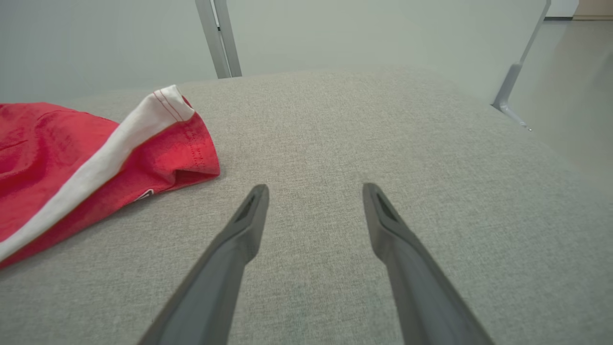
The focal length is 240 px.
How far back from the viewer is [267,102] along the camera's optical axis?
323 millimetres

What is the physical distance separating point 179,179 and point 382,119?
0.230m

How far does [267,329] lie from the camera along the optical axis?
14.1cm

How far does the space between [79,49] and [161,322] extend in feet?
2.924

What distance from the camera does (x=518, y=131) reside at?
0.913 feet

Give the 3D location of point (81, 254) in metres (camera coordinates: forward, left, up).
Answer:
(0.169, 0.166, -0.061)

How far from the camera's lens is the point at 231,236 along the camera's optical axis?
0.257 ft

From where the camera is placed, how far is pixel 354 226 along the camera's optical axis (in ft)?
0.597

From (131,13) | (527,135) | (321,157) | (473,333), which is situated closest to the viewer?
(473,333)

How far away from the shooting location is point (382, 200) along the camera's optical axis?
0.302 feet

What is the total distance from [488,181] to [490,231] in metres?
0.057

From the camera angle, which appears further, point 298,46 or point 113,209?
point 298,46

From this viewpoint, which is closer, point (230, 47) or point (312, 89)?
point (312, 89)

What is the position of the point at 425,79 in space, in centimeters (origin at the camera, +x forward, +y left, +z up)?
(39.4, -20.2, 15.6)

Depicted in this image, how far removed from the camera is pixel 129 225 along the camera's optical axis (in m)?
0.184

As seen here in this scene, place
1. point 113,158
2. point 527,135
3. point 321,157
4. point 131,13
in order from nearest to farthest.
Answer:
1. point 113,158
2. point 321,157
3. point 527,135
4. point 131,13

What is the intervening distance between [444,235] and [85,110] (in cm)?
47.6

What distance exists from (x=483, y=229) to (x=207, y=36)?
2.469 feet

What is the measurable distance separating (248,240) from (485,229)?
188 millimetres

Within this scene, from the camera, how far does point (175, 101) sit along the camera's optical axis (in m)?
0.177

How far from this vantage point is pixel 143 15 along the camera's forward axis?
0.592 m

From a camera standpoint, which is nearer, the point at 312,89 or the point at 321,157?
the point at 321,157

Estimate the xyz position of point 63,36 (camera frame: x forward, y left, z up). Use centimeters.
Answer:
(58.9, 64.1, 36.0)
